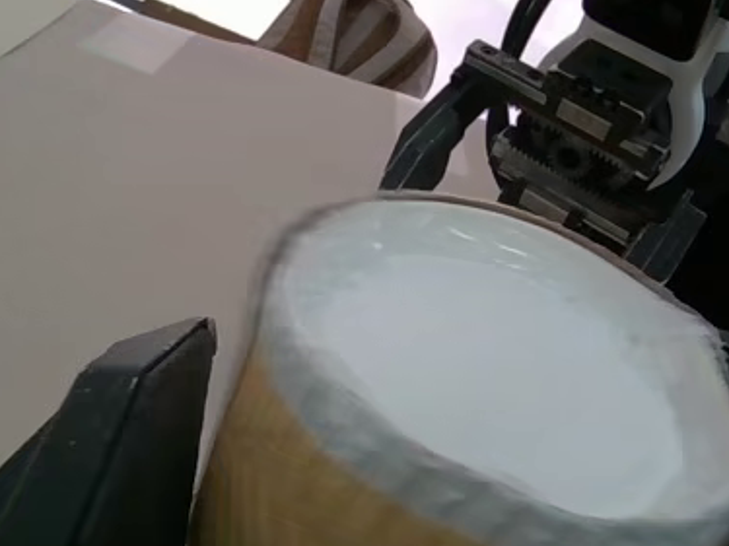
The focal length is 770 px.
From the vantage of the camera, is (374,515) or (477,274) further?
(477,274)

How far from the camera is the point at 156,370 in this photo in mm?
78

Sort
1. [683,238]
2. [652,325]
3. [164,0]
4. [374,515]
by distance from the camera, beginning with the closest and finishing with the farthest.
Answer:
[374,515] → [652,325] → [683,238] → [164,0]

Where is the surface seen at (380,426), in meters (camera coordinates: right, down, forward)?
(0.001, 0.013, 0.063)

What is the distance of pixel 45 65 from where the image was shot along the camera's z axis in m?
0.500

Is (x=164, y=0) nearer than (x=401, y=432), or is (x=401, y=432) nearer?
(x=401, y=432)

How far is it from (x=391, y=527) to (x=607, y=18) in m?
0.217

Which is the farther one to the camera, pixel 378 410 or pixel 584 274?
pixel 584 274

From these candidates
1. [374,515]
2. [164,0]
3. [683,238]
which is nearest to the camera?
[374,515]

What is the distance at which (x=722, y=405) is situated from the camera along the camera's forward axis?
78mm

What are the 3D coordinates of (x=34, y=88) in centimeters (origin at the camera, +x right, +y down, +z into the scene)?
(-20.0, -11.2, 46.6)

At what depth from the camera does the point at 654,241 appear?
24.4 centimetres

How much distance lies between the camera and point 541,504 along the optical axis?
61 mm

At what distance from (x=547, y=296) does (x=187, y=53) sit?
0.558 metres

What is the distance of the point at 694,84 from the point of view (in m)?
0.241

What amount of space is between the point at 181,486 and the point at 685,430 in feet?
0.173

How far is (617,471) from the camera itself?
0.222 feet

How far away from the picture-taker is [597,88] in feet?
0.796

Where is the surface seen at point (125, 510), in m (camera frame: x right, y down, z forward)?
(-0.020, 0.020, 0.065)

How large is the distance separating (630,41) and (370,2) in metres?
1.043

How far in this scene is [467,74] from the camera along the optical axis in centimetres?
25.1

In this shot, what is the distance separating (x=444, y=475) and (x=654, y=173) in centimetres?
20.7

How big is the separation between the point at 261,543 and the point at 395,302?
0.095ft
